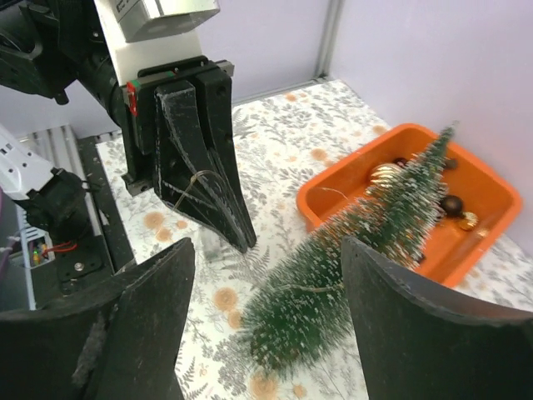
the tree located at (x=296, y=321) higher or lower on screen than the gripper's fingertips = lower
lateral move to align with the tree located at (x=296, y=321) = 0.03 m to the right
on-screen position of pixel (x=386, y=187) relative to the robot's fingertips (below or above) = above
